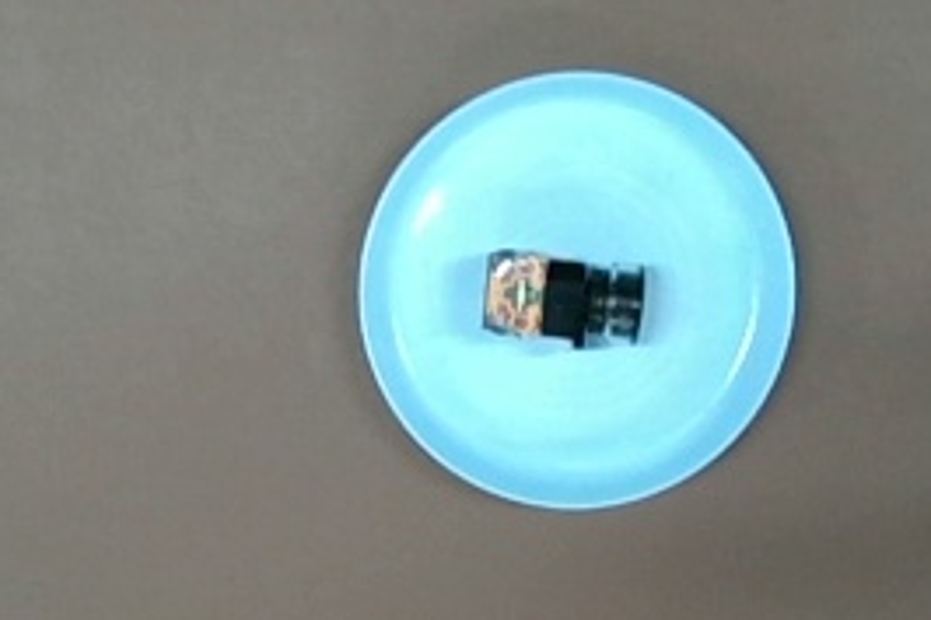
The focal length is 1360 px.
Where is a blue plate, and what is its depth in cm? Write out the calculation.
Position in the image: (596, 166)
Opposite edges: (579, 71), (579, 506)
Size in pixels = 506 - 71 = 435 px
Physical size ≈ 18.6 cm
Depth = focal length × physical size / size in pixels = 1360 × 18.6 / 435 = 58.2 cm
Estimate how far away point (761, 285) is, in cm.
58.4
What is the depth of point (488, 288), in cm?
57.5
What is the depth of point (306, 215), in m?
0.60
